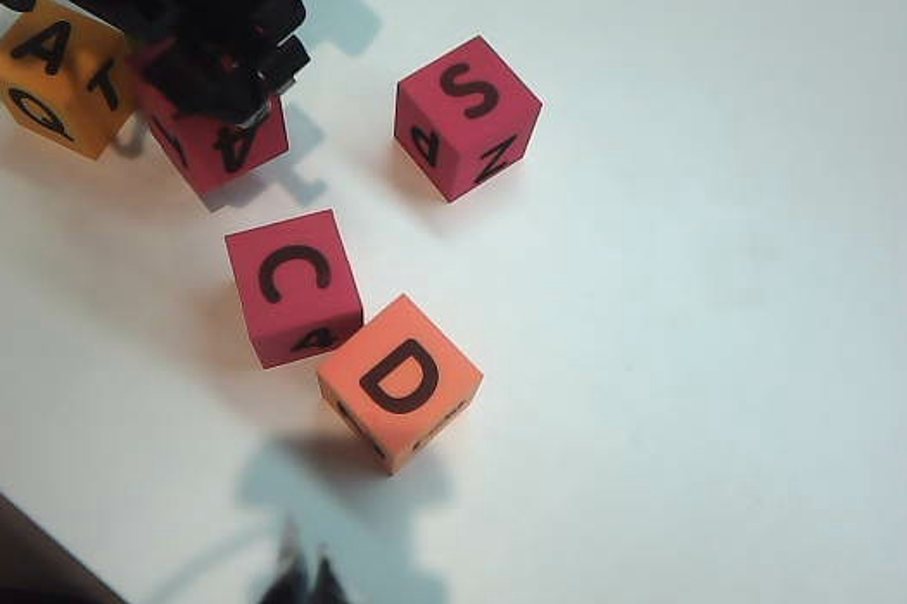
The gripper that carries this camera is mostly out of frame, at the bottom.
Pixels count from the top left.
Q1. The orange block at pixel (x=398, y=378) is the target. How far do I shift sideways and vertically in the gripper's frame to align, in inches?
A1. To center the orange block at pixel (x=398, y=378) on the tool axis, the gripper moves 0.4 inches to the right and 5.0 inches down.

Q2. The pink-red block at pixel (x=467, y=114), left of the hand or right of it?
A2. Right.

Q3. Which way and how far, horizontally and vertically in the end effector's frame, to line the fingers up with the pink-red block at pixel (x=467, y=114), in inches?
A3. To center the pink-red block at pixel (x=467, y=114) on the tool axis, the gripper moves 1.7 inches to the right and 2.0 inches down.

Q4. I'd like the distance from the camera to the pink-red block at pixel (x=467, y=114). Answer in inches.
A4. The pink-red block at pixel (x=467, y=114) sits about 14.8 inches away.

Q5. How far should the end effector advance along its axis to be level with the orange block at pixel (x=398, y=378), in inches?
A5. Around 7.6 inches to go.

